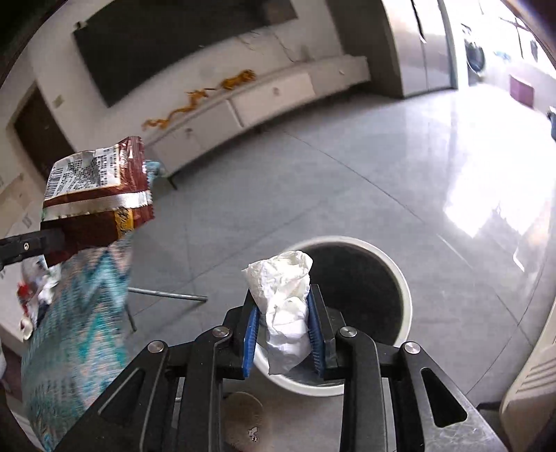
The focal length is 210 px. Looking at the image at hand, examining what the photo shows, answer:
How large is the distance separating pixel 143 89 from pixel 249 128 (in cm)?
86.7

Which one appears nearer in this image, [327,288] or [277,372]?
[277,372]

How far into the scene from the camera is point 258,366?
248 millimetres

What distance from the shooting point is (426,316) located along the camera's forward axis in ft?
1.369

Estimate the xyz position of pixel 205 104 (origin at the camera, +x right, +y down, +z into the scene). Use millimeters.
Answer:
(-499, -864, 1142)

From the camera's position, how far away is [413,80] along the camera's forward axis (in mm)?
1113

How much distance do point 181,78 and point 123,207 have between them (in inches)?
62.02

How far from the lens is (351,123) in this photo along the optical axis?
115.3cm

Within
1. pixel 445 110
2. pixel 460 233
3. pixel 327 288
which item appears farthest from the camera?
pixel 445 110

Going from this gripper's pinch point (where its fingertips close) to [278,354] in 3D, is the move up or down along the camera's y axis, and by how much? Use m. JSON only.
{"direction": "down", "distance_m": 0.020}

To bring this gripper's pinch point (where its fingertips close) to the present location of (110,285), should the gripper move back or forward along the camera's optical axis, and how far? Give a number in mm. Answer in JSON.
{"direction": "forward", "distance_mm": 40}

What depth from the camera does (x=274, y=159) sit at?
1.121 metres

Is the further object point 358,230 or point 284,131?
point 284,131

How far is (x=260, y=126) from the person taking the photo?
147.0 centimetres

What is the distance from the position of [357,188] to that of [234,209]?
1.758 feet

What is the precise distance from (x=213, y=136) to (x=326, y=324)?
143.4cm

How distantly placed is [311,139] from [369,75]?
3.158 ft

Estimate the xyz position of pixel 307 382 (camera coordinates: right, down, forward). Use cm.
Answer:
(3.3, 18.8, 22.9)

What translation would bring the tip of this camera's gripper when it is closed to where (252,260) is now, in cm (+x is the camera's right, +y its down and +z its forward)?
(-10.1, 4.5, 58.8)

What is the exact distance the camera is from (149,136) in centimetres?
119.8

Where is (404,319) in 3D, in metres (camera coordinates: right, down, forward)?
(0.155, 0.105, 0.226)

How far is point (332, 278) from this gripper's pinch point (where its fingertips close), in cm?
28.6

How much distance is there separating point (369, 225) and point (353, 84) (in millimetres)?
1390

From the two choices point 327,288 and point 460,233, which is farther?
point 460,233

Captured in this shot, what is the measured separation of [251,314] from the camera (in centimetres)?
9.2

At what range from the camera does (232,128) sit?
1.266 meters

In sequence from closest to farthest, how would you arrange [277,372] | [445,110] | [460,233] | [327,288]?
[277,372] → [327,288] → [460,233] → [445,110]
